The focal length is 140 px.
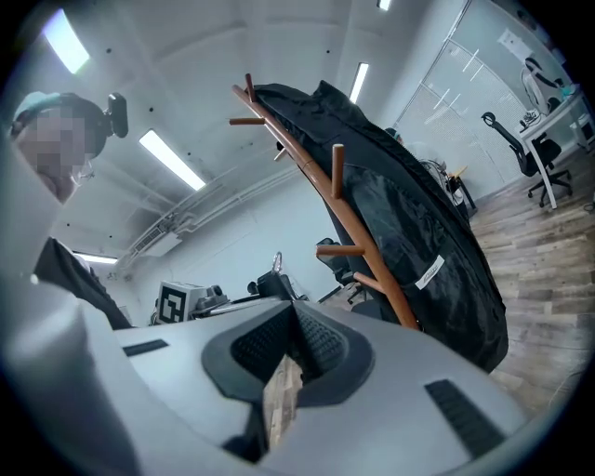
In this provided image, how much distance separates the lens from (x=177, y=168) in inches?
55.42

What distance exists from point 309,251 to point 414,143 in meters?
3.427

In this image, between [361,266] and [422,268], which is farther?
[361,266]

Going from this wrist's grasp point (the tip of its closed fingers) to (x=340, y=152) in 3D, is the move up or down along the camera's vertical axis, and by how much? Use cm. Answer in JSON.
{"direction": "up", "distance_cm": 18.0}

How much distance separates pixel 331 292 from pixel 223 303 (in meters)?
3.000

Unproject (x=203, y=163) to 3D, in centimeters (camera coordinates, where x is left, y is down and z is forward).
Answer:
(195.1, -149.9, 239.8)

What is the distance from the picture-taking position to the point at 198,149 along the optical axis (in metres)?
2.073

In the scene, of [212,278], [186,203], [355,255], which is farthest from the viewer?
[212,278]

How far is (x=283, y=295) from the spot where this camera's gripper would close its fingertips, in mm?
90

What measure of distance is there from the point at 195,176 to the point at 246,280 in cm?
225.5

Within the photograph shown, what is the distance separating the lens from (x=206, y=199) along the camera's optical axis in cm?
286.2

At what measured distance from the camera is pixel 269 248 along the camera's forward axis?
3052mm

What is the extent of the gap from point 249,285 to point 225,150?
8.898 ft

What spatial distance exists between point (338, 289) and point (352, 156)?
10.071ft

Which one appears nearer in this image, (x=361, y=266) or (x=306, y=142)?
(x=306, y=142)

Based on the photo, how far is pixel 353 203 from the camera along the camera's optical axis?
0.246 meters

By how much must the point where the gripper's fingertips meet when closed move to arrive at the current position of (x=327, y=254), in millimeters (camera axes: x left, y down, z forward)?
(-58, -21, 126)

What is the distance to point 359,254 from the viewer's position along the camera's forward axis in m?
0.241

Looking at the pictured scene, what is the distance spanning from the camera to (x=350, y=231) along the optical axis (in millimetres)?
255

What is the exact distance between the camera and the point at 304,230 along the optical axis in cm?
313.0

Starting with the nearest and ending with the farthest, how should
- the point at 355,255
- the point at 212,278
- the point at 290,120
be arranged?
1. the point at 355,255
2. the point at 290,120
3. the point at 212,278

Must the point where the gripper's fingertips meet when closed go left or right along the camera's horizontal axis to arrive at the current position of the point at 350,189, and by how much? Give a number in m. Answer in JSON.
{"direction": "right", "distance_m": 0.102}

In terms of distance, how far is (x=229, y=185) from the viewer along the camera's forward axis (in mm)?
2988

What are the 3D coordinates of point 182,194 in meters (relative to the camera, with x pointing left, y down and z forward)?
(2.573, -0.915, 2.570)

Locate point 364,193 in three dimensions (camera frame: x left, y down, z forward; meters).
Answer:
(-0.114, -0.071, 0.220)

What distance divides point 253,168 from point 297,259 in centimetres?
233.6
